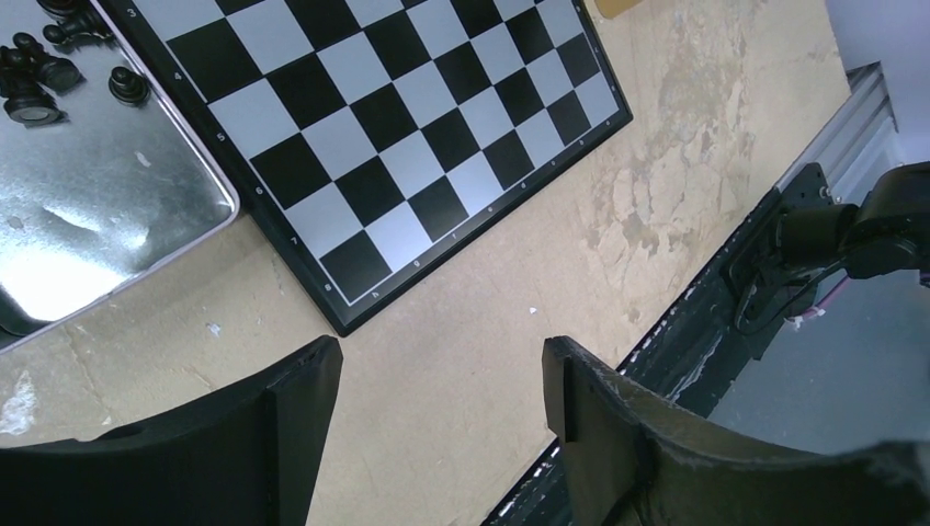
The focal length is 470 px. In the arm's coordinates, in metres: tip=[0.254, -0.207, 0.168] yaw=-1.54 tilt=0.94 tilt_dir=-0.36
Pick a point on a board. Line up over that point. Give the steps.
Board: pixel (388, 115)
Where the gripper would land: (344, 313)
Offset right in the image ≈ 0.024 m
Offset up in the image ≈ 0.116 m
Image right, in the arm's axes = (cos(yaw), sin(yaw)) = (cos(-1.54), sin(-1.54)) = (0.031, -1.000)
Image up, in the arm's axes = (-sin(yaw), cos(yaw)) = (1.000, 0.031)
Move = offset right · image right + offset up · image up = 0.024 · (0.031, -1.000) + 0.116 · (1.000, 0.031) = (0.117, -0.020) m
Target = tip + move = (0.254, -0.207) + (0.117, -0.020) = (0.371, -0.227) m
Length of the move = √(0.117² + (-0.020)²) = 0.119 m
Lined up before the move (within 0.02 m)? 0.119 ≥ 0.02, so no
